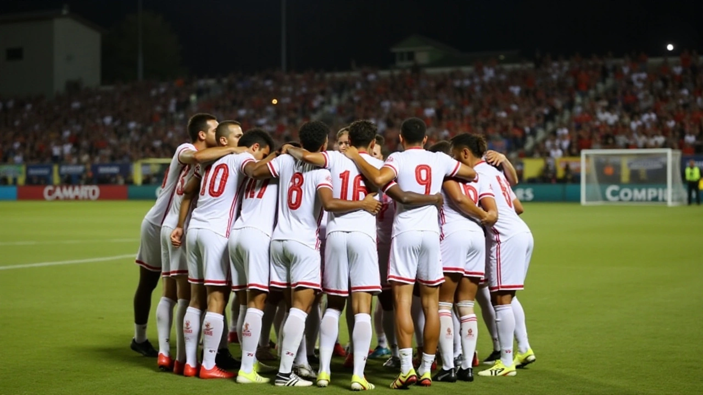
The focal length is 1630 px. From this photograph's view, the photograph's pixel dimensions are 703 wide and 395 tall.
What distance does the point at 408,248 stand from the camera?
42.2ft

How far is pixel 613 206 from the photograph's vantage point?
67062 millimetres

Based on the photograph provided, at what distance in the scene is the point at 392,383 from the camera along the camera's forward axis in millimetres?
13086

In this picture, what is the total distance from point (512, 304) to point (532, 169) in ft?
203

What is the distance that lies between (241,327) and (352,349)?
1102 millimetres

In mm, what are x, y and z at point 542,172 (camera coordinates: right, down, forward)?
(8866, -1158, 75312)

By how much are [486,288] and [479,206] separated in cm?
201

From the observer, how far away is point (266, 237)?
13.2 meters

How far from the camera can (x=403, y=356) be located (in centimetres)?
1269

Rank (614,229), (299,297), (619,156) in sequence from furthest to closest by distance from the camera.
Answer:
(619,156) > (614,229) > (299,297)

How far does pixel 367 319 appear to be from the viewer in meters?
12.7

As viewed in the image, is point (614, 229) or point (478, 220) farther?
point (614, 229)

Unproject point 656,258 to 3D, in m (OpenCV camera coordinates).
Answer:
(5.75, 1.15, 30.62)

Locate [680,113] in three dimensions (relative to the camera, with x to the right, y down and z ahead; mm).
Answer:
(15251, -3880, 75312)

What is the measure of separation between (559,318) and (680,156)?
5211 cm

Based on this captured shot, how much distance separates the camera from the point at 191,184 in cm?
1421

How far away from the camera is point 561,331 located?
17.6 m

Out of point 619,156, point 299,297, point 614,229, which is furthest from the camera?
point 619,156

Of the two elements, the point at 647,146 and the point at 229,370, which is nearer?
the point at 229,370

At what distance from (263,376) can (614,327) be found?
542cm

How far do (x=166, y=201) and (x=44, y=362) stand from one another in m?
1.86

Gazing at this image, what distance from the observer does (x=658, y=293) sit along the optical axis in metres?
22.5
